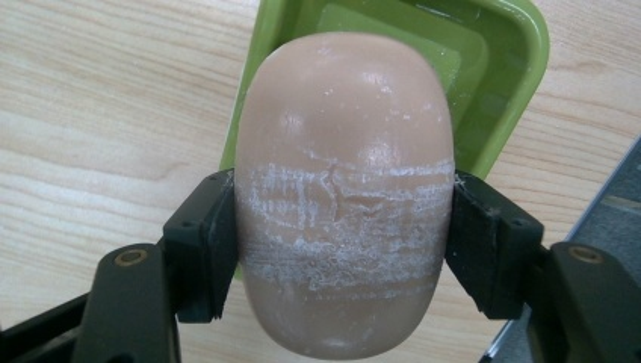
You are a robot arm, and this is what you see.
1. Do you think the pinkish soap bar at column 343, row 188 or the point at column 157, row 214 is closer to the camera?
It's the pinkish soap bar at column 343, row 188.
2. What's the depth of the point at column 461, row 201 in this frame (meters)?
Around 0.078 meters.
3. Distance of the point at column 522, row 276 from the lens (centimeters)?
The camera is 6.9 centimeters from the point at column 522, row 276.
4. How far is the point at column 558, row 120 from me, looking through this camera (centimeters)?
15.3 centimeters or so.
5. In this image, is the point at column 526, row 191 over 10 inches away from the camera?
No.
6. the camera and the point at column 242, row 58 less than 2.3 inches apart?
No.
